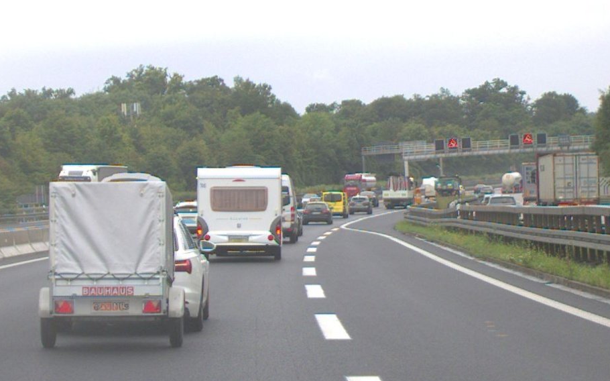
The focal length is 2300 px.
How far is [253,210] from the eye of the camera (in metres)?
61.3

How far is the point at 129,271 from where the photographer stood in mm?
23795

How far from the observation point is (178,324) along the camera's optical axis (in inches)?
957

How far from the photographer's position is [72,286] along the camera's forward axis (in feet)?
77.9

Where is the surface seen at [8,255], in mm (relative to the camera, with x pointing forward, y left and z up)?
(62530, 8107, -1754)

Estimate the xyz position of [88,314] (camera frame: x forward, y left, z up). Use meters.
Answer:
(23.84, 2.25, -1.28)

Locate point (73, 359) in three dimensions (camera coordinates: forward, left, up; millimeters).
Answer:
(22894, 2314, -1683)

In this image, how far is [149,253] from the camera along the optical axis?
23.8m

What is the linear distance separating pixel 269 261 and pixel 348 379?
135 feet

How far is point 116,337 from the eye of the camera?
933 inches

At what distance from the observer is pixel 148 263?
23.8 metres

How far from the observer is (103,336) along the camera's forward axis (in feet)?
77.9

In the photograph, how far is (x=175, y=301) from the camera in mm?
23771

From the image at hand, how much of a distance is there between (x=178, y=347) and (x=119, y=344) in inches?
32.9
